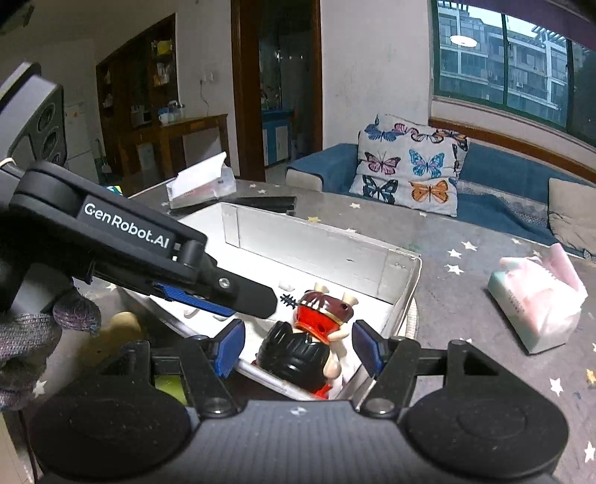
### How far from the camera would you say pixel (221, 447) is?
Roughly 4.2 centimeters.

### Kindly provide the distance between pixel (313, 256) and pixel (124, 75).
Roughly 459.5 centimeters.

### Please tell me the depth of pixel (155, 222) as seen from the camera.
Roughly 9.0 centimeters.

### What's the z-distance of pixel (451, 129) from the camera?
Roughly 168.4 centimeters.

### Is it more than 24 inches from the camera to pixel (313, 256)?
No.

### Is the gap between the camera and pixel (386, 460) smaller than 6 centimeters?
Yes.

